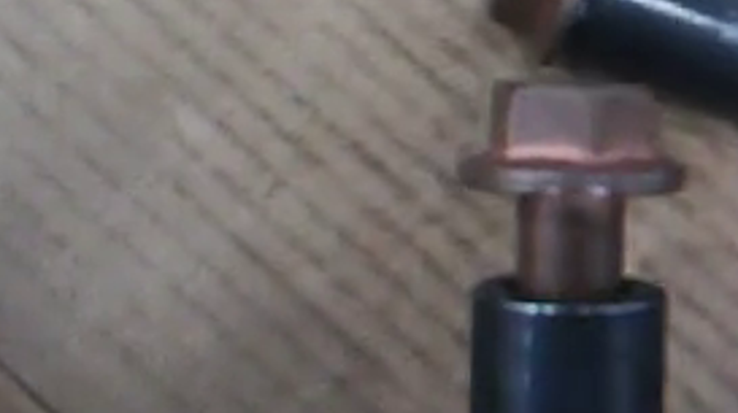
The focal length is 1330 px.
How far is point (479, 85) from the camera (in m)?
0.159
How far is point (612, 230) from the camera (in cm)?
11.2
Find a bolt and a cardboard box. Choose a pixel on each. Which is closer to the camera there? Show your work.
Bolt: at (574, 147), depth ≈ 11.0 cm
Cardboard box: at (93, 58), depth ≈ 15.3 cm
Compare the depths: 11.0 < 15.3
Answer: bolt
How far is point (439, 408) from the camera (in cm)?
15.0
